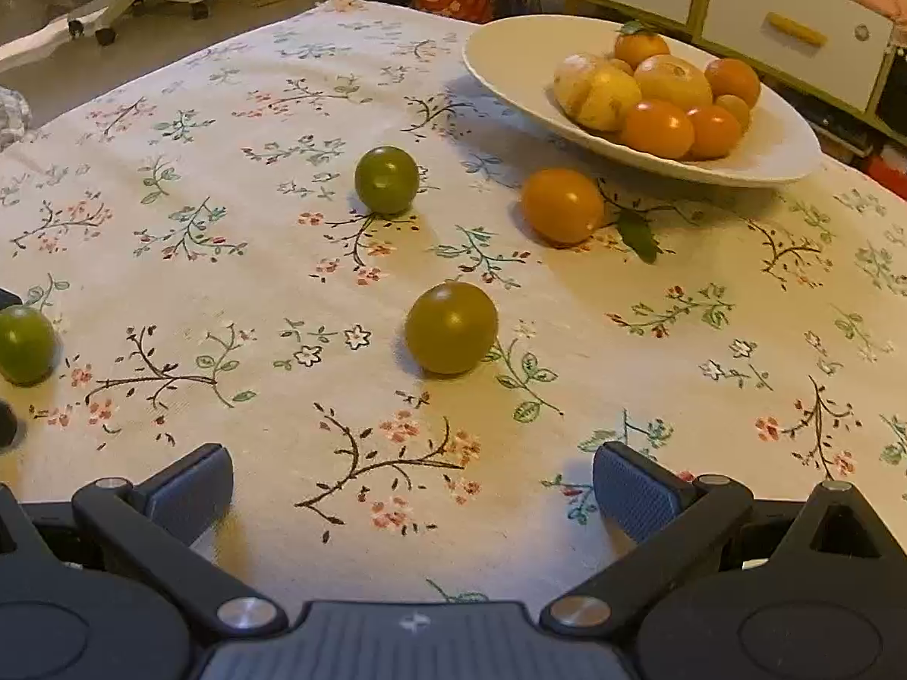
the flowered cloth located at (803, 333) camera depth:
7.6 in
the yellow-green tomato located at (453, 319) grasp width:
1.2 in
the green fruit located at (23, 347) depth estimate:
6.3 in
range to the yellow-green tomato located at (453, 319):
6.8 in
